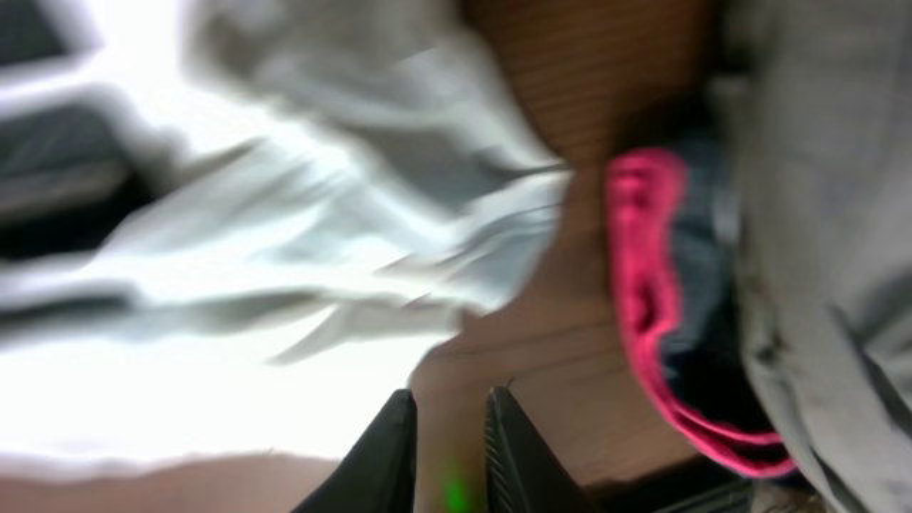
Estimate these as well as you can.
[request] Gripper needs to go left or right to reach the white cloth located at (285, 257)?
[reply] Left
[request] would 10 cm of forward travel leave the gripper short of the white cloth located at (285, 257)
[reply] No
